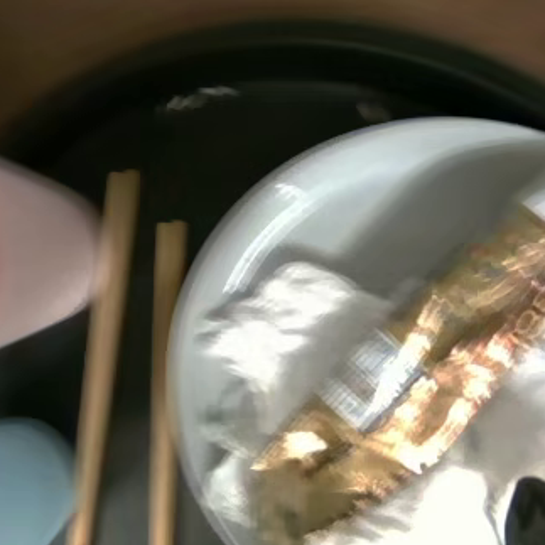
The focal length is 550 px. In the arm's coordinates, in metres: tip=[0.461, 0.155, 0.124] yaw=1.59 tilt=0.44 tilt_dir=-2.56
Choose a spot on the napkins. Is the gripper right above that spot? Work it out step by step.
Napkins: pixel (265, 365)
Going straight down, the gripper lands at: (322, 376)
Error right in the picture ≈ -0.023 m
Error up in the picture ≈ 0.002 m
Picture right, in the arm's axes = (cos(yaw), sin(yaw)) = (cos(1.59), sin(1.59)) = (-0.019, 1.000)
Picture up, in the arm's axes = (-sin(yaw), cos(yaw)) = (-1.000, -0.019)
Move = error right * picture right + error up * picture up = -0.023 * (-0.019, 1.000) + 0.002 * (-1.000, -0.019) = (-0.002, -0.023) m
Target = tip + move = (0.461, 0.155) + (-0.002, -0.023) = (0.459, 0.132) m
Length of the move = sqrt((-0.002)^2 + (-0.023)^2) = 0.023 m
Lined up (within 0.02 m)? 0.023 >= 0.02, so no
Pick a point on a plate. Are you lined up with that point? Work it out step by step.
Plate: pixel (417, 186)
Going straight down, the gripper lands at: (322, 376)
Error right in the picture ≈ 0.033 m
Error up in the picture ≈ 0.071 m
Picture right, in the arm's axes = (cos(yaw), sin(yaw)) = (cos(1.59), sin(1.59)) = (-0.019, 1.000)
Picture up, in the arm's axes = (-sin(yaw), cos(yaw)) = (-1.000, -0.019)
Move = error right * picture right + error up * picture up = 0.033 * (-0.019, 1.000) + 0.071 * (-1.000, -0.019) = (-0.072, 0.032) m
Target = tip + move = (0.461, 0.155) + (-0.072, 0.032) = (0.389, 0.187) m
Length of the move = sqrt((-0.072)^2 + 0.032^2) = 0.079 m
Lined up (within 0.02 m)? 0.079 >= 0.02, so no
